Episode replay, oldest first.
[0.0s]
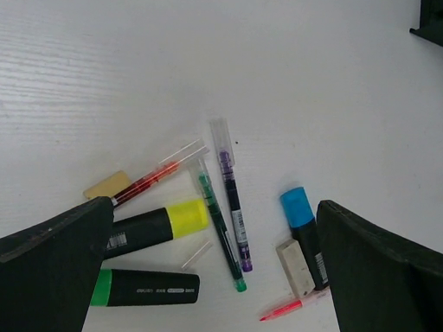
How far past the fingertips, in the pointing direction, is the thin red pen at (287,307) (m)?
0.020
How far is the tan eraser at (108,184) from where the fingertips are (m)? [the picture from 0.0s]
0.124
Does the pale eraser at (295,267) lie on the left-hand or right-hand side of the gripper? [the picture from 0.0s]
right
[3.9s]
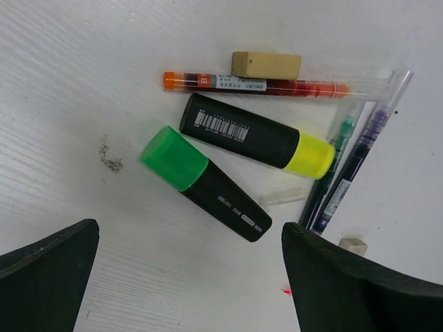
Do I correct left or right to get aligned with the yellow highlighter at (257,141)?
right
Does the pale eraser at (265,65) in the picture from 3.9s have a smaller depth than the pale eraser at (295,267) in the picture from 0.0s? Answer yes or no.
yes
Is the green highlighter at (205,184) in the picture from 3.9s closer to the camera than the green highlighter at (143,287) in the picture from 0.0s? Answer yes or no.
yes
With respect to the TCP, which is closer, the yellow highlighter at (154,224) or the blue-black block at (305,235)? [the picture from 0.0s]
yellow highlighter
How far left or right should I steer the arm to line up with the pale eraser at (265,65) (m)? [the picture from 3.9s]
right: 0.040
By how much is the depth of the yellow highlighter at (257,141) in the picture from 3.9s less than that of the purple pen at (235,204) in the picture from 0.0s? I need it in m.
0.115
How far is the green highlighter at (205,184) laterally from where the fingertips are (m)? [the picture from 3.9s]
right: 0.009
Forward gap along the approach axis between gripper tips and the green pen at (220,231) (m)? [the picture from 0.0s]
0.062
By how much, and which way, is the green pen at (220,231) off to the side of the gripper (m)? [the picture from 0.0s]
right: 0.001
